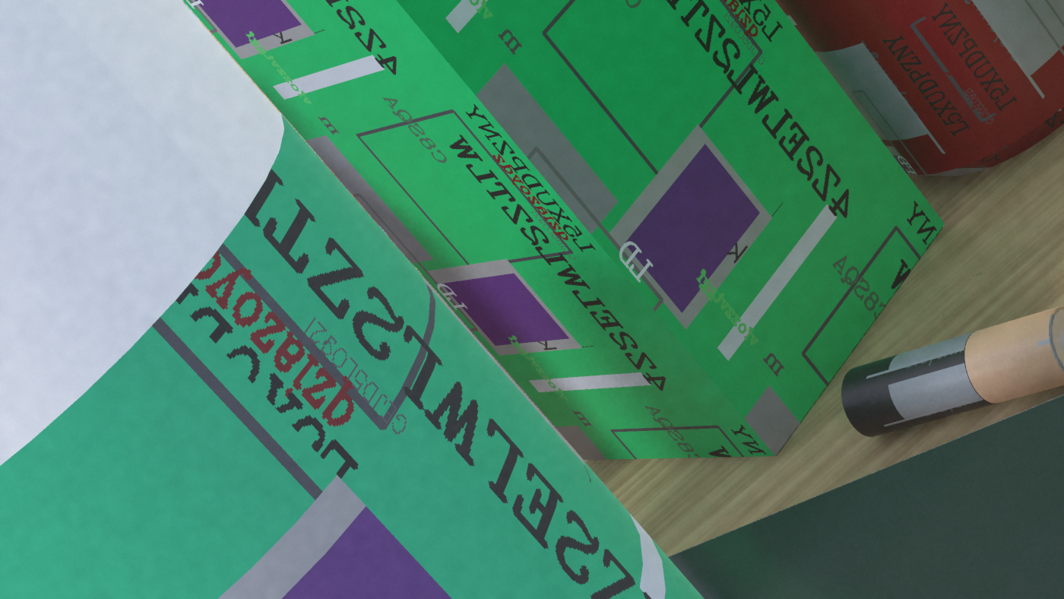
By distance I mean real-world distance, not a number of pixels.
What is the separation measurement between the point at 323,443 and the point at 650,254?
20.3 centimetres

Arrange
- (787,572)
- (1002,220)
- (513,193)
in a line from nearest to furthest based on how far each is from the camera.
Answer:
1. (787,572)
2. (513,193)
3. (1002,220)

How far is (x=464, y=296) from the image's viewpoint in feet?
1.727

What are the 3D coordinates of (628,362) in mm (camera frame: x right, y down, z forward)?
(21, 13, 503)

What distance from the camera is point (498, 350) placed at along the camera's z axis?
537 mm

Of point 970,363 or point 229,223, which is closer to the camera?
point 229,223

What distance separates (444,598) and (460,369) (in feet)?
0.104

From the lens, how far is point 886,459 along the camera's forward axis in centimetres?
46.5

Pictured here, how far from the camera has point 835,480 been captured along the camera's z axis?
1.547 feet

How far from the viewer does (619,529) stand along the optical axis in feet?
1.061

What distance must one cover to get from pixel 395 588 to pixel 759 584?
0.547 feet

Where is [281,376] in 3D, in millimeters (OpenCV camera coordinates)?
(-30, 9, 282)

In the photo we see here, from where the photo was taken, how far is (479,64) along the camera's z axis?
460mm

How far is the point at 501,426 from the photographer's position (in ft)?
1.013

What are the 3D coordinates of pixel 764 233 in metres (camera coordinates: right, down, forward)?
(0.049, -0.014, 0.496)

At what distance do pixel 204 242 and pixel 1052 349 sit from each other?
0.205m

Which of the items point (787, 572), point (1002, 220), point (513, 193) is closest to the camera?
point (787, 572)

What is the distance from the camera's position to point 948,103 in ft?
1.700

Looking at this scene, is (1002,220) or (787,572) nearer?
(787,572)

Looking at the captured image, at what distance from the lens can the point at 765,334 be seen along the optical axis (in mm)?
494

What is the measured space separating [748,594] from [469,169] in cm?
10.5

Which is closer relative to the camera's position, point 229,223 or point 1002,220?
point 229,223

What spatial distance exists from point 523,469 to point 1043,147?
0.250 m
